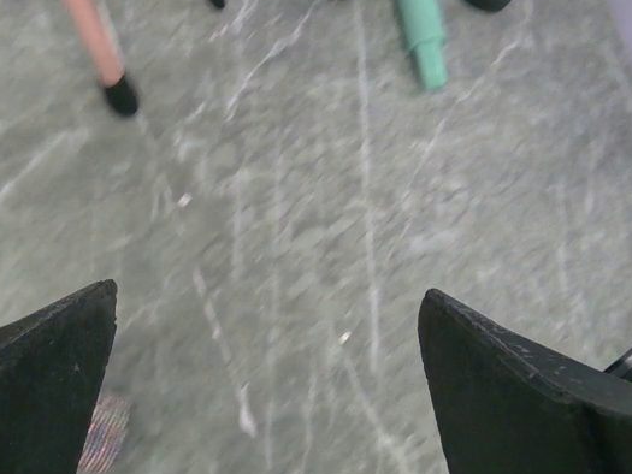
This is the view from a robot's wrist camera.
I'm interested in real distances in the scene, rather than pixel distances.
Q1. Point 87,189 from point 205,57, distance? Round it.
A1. Roughly 12 cm in a straight line.

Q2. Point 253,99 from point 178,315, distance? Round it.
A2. Roughly 16 cm in a straight line.

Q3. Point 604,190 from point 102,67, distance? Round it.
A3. Roughly 50 cm in a straight line.

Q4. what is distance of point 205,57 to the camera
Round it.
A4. The camera is 35 cm from point 205,57.

